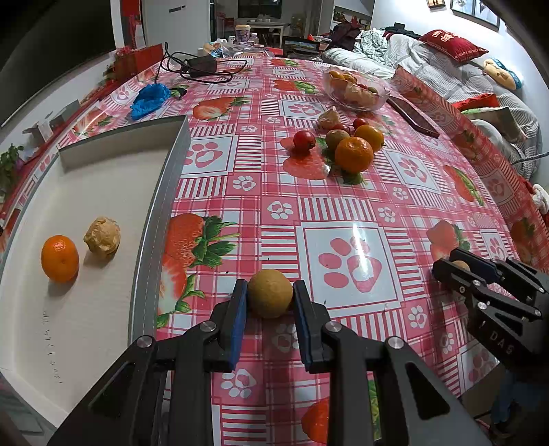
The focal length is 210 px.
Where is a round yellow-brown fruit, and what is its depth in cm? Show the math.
Position in the image: (269, 300)
Endpoints: (248, 294), (292, 294)
Apparent size = 292 − 248 = 44 px
Actual size ≈ 2.3 cm
Depth = focal length × actual size ÷ apparent size = 210 × 2.3 ÷ 44 = 11.0 cm
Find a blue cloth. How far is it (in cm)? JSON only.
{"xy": [149, 99], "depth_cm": 27.4}
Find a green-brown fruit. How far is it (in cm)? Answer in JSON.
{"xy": [334, 139], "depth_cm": 19.4}
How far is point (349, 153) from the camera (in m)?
0.171
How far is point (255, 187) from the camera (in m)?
0.172
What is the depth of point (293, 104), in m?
0.275
